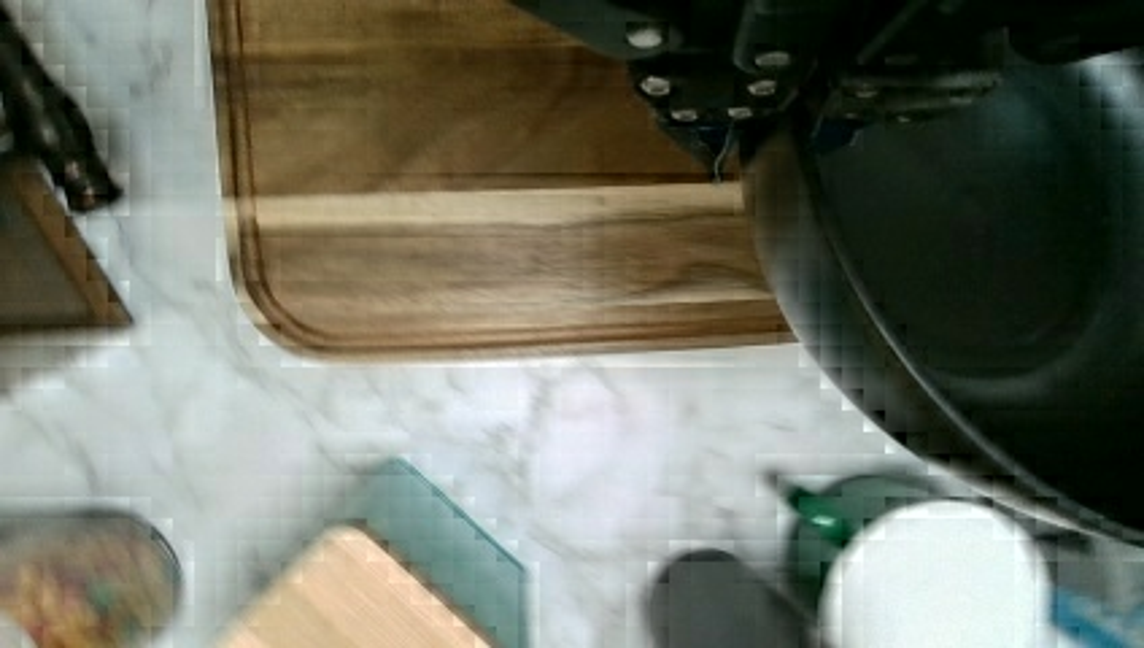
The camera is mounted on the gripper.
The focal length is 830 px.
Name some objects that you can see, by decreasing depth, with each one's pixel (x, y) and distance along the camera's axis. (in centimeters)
1. wooden cutting board: [403, 176]; 43.4 cm
2. green plastic object: [832, 517]; 41.1 cm
3. white round lid: [924, 573]; 39.9 cm
4. light wooden board: [49, 279]; 39.3 cm
5. green plastic object: [397, 506]; 38.9 cm
6. black handle: [44, 122]; 34.8 cm
7. light wooden board: [346, 589]; 29.1 cm

